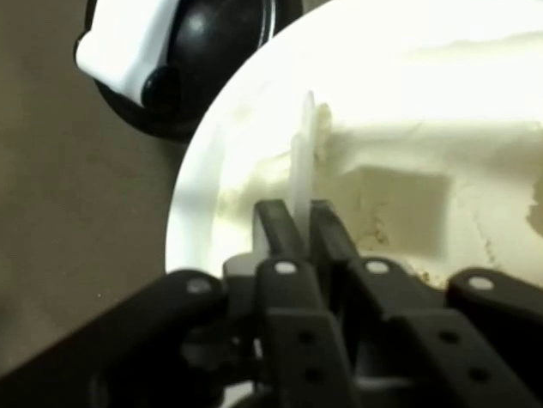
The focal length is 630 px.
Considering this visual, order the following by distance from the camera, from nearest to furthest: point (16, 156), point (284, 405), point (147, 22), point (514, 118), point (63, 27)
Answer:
point (284, 405) → point (514, 118) → point (147, 22) → point (63, 27) → point (16, 156)

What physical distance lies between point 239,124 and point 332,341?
110 mm

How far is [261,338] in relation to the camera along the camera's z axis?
101mm

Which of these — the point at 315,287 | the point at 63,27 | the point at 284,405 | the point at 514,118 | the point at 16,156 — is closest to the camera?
the point at 284,405

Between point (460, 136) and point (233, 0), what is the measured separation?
3.71 inches

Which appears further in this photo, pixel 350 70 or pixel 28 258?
pixel 28 258

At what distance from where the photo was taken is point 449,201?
20.3 centimetres

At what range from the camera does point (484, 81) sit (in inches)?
7.38

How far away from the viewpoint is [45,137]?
0.306 m

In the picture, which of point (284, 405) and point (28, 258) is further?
point (28, 258)

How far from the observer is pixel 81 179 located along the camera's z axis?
0.299 metres

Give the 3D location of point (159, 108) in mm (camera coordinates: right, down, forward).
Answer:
(-42, -36, 233)

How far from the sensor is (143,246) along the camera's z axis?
288mm

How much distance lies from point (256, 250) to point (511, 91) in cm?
8.8

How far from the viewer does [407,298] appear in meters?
0.122

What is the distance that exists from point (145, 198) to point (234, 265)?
152 mm

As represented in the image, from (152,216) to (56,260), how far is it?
6.5 cm

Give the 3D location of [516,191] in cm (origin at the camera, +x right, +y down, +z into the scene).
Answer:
(7.1, -0.4, 19.7)

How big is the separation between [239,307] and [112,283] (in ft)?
0.615

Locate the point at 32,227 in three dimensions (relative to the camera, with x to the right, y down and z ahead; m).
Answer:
(-0.125, 0.012, 0.316)

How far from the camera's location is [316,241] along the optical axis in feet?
0.507

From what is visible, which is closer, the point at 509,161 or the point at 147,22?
the point at 509,161

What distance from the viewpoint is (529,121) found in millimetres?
189
